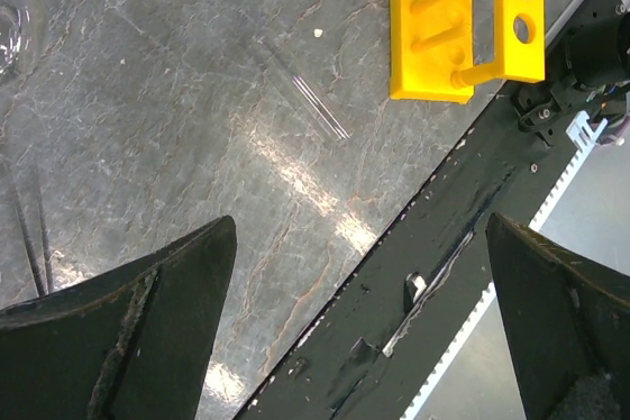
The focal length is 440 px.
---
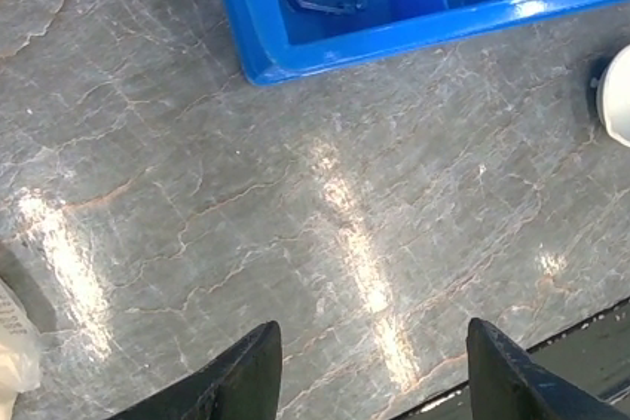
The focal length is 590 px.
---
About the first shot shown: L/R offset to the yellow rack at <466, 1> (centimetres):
right: 8.9
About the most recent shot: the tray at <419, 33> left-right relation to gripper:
right
